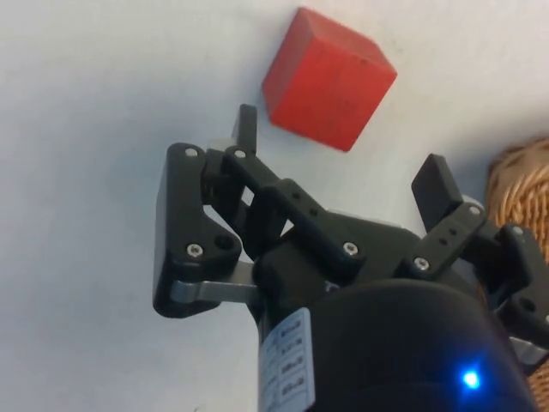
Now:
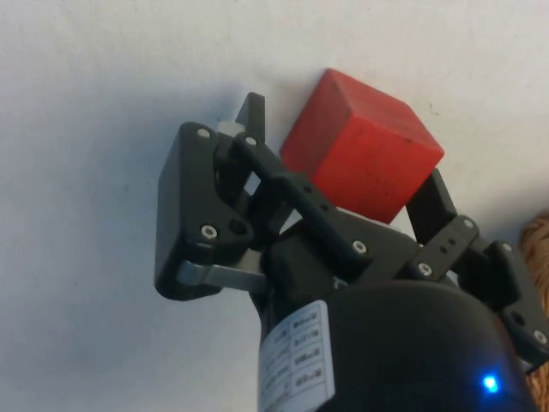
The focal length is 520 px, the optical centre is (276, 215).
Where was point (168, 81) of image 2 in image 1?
[161, 22]
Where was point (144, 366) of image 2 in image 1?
[153, 296]
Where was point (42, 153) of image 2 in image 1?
[57, 89]
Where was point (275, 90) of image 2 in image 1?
[255, 29]
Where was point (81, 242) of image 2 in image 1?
[92, 173]
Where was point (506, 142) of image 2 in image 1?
[467, 78]
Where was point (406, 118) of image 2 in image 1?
[366, 47]
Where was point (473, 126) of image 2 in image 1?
[435, 62]
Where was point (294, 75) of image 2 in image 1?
[270, 14]
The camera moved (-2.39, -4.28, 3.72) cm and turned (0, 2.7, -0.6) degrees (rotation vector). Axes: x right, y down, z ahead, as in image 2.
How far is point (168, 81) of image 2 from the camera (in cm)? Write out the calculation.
Same point in image 1: (161, 22)
Lens distortion: small
With the camera's turn undone = (161, 22) rotated by (0, -2.7, 0.6) degrees = (137, 18)
Shift in y = 18 − 81 = -63 px
Pixels from centre = 18 − 215 = -197 px
Depth = (focal length × move down − pixels from centre × move ahead) / shift = (520 × (-4.28) − (-197) × 3.72) / (-63) = (-2225.6 − (-732.84)) / (-63) = -1492.76 / (-63) = 23.7 cm
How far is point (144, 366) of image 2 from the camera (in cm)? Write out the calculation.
Same point in image 1: (153, 296)
Lens distortion: small
With the camera's turn undone = (153, 296) rotated by (0, -2.7, 0.6) degrees = (126, 296)
Shift in y = 296 − 366 = -70 px
Pixels from centre = 296 − 215 = 81 px
Depth = (focal length × move down − pixels from centre × move ahead) / shift = (520 × (-4.28) − 81 × 3.72) / (-70) = (-2225.6 − 301.32) / (-70) = -2526.92 / (-70) = 36.1 cm
